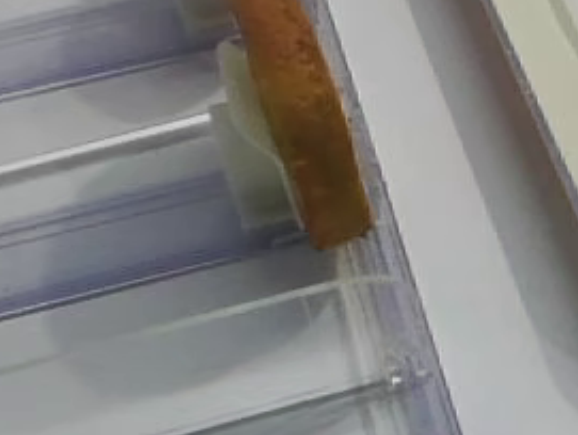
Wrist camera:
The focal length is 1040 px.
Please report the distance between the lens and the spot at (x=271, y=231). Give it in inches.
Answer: 13.8 in
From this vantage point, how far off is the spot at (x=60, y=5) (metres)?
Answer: 0.436 m
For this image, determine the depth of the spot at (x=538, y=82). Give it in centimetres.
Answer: 36.5 cm
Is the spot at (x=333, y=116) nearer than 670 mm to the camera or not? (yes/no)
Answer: yes
